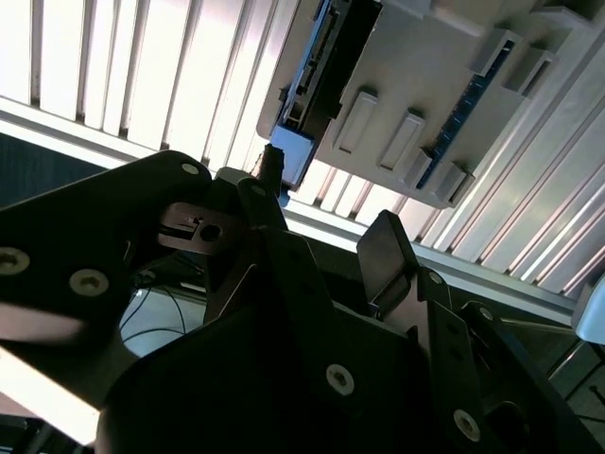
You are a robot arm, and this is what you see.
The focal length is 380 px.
Camera-to-surface at (396, 85) range, in meters? Answer: ~0.314 metres
The surface at (499, 30) or the surface at (406, 197): which one is farther away from the camera? Answer: The surface at (406, 197)
What's the depth of the surface at (502, 63) in this frame, in meters? Answer: ~0.283 metres
The surface at (562, 81) is how far from the camera, in meters? Answer: ~0.317 metres
For this photo, is the surface at (256, 384) or the surface at (325, 226) closer to the camera? Answer: The surface at (256, 384)
How long would a straight line from the surface at (502, 63) to the surface at (396, 85) be, in meters? Answer: ~0.080 metres
